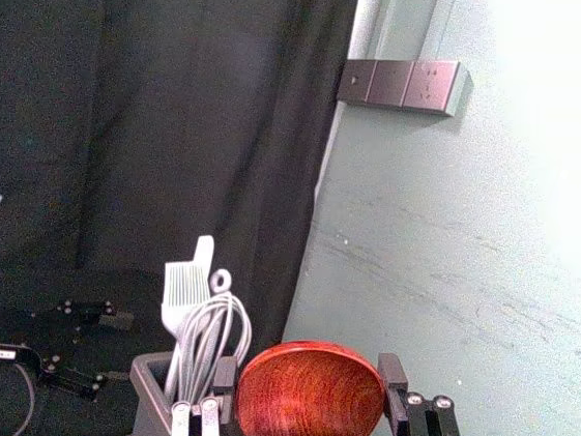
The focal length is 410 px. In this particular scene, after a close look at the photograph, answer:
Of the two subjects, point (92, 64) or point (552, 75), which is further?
point (92, 64)

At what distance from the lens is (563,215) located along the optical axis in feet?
1.977

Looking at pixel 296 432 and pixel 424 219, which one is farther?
pixel 424 219

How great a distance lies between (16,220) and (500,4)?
0.914 m

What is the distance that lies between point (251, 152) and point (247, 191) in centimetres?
8.7

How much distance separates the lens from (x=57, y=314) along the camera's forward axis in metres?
0.403

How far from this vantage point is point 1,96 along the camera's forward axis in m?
0.635

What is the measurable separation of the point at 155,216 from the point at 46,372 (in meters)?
0.529

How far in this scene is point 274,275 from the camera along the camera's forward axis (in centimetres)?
96.7

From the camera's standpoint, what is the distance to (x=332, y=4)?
2.826ft

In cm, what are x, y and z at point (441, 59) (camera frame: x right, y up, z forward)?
(27.9, 29.3, 75.8)

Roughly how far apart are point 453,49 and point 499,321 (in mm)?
482

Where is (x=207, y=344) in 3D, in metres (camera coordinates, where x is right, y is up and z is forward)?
(-0.061, -0.094, 0.299)

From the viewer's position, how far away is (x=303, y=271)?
989mm

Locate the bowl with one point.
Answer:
[310, 400]

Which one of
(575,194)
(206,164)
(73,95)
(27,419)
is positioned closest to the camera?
(27,419)

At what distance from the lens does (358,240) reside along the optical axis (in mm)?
873

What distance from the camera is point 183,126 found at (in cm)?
81.9
